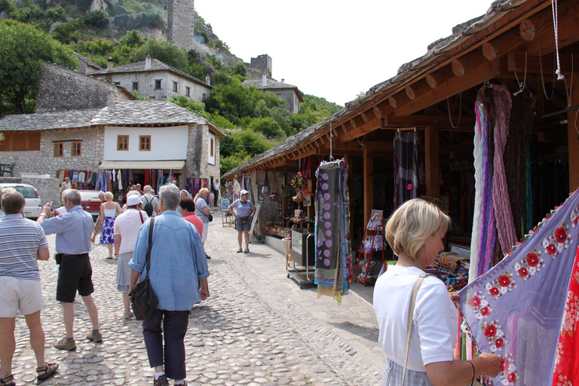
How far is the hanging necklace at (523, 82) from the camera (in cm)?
305.5
